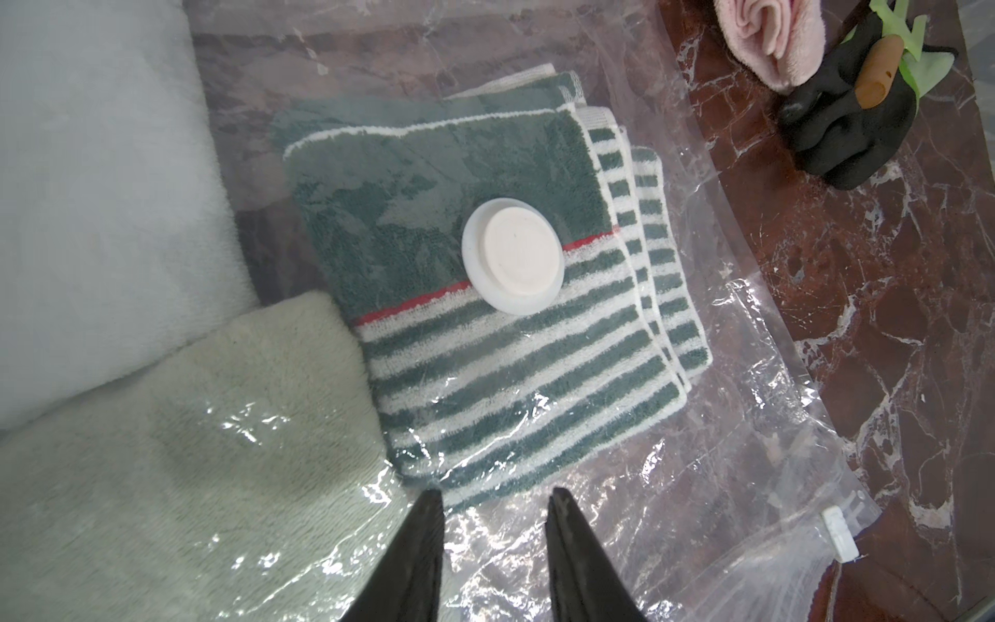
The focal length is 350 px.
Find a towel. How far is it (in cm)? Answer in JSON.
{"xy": [502, 396], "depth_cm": 15.9}
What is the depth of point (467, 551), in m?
0.188
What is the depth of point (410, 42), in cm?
20.1
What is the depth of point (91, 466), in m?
0.110
